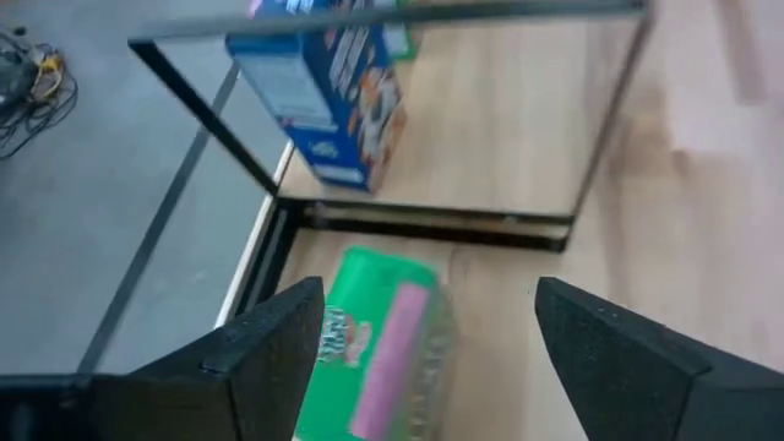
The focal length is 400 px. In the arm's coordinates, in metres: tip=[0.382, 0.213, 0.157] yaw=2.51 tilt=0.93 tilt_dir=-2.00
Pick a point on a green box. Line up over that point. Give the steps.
Green box: at (381, 349)
Going straight down, the gripper lands at: (480, 388)
Gap right in the picture ≈ -0.024 m
Gap up in the picture ≈ -0.006 m, after correcting for the viewing angle (in raw pixels, the point is above the landing spot)
Picture right, in the arm's axes = (cos(yaw), sin(yaw)) = (cos(2.51), sin(2.51)) = (-0.807, 0.590)
Picture up, in the arm's axes = (-sin(yaw), cos(yaw)) = (-0.590, -0.807)
Move = gap right × picture right + gap up × picture up = -0.024 × (-0.807, 0.590) + (-0.006) × (-0.590, -0.807) = (0.023, -0.009) m
New position = tip + move = (0.382, 0.213) + (0.023, -0.009) = (0.405, 0.204) m
Length of the move = √(0.023² + (-0.009)²) = 0.025 m
Lined up before the move (within 0.02 m)? 0.025 ≥ 0.02, so no
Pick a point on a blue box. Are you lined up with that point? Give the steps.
Blue box: at (326, 80)
Going straight down, the gripper lands at: (480, 388)
Gap right in the picture ≈ -0.046 m
Gap up in the picture ≈ 0.114 m
Picture right, in the arm's axes = (cos(yaw), sin(yaw)) = (cos(2.51), sin(2.51)) = (-0.807, 0.590)
Picture up, in the arm's axes = (-sin(yaw), cos(yaw)) = (-0.590, -0.807)
Move = gap right × picture right + gap up × picture up = -0.046 × (-0.807, 0.590) + 0.114 × (-0.590, -0.807) = (-0.030, -0.119) m
New position = tip + move = (0.382, 0.213) + (-0.030, -0.119) = (0.352, 0.094) m
Length of the move = √((-0.030)² + (-0.119)²) = 0.123 m
Lined up (within 0.02 m)? 0.123 ≥ 0.02, so no
